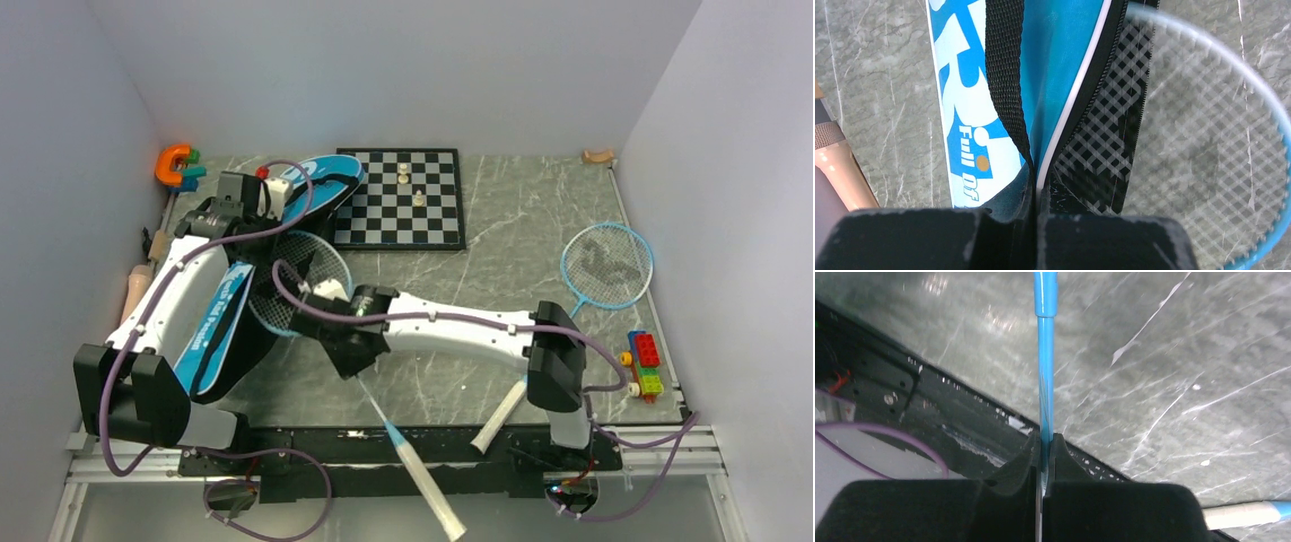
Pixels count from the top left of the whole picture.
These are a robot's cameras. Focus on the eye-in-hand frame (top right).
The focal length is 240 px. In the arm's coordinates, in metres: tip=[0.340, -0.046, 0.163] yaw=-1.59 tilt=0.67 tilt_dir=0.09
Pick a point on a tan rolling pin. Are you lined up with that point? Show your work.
Tan rolling pin: pixel (843, 168)
Spot straight below the gripper: (1059, 123)
Offset right in the image ≈ -0.297 m
Offset up in the image ≈ -0.071 m
Image right, in the arm's axes = (cos(yaw), sin(yaw)) = (cos(-1.59), sin(-1.59)) = (-0.019, -1.000)
Image up, in the arm's axes = (-sin(yaw), cos(yaw)) = (1.000, -0.019)
Move = offset right * image right + offset up * image up = -0.297 * (-0.019, -1.000) + (-0.071) * (1.000, -0.019) = (-0.065, 0.298) m
Goal = tip + move = (0.340, -0.046) + (-0.065, 0.298) = (0.275, 0.252) m
Length of the move = sqrt((-0.065)^2 + 0.298^2) = 0.305 m
Lined up (within 0.02 m)? 0.305 >= 0.02, so no
